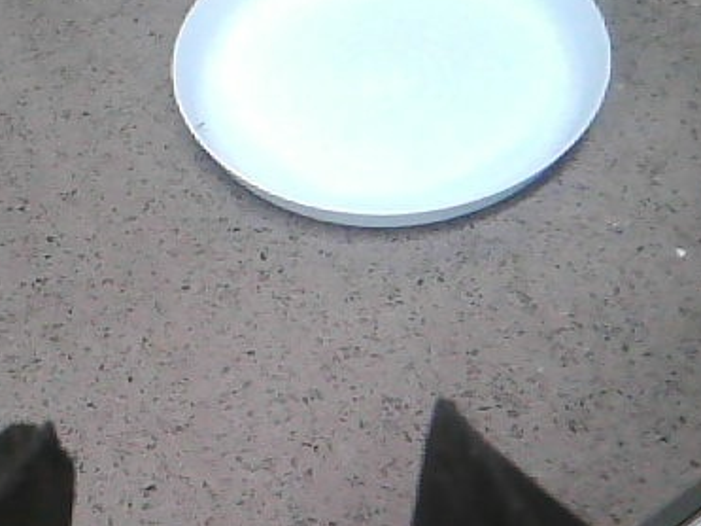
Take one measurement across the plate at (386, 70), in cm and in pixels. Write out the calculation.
Real size ~ 18.1 cm
Edge pixels: (172, 71), (609, 71)
Apparent size = 609 - 172 = 437 px
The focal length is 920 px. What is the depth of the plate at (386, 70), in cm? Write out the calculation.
Depth = focal length * real size / apparent size = 920 * 18.1 / 437 = 38.1 cm
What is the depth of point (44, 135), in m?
0.415
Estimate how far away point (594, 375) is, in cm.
32.1
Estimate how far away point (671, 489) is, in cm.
29.6
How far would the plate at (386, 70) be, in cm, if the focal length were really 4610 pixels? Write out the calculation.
Depth = focal length * real size / apparent size = 4610 * 18.1 / 437 = 190.9 cm
